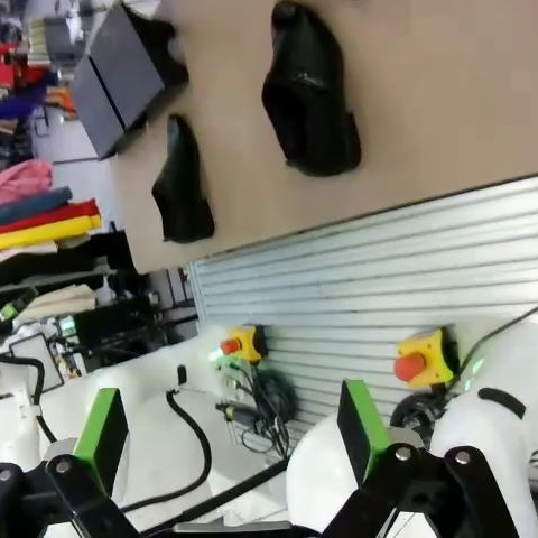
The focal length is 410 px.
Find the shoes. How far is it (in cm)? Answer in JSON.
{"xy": [182, 186], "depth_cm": 76.0}
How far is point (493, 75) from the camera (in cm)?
32.0
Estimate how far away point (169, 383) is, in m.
1.00
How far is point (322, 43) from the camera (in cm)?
46.1
